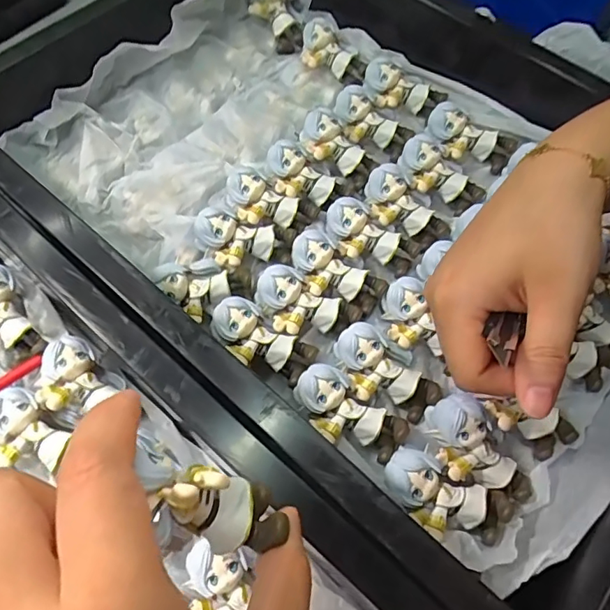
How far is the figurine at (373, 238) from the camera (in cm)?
32.2
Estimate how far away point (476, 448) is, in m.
0.252
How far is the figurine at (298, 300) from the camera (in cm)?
29.9
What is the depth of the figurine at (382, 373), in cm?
28.8
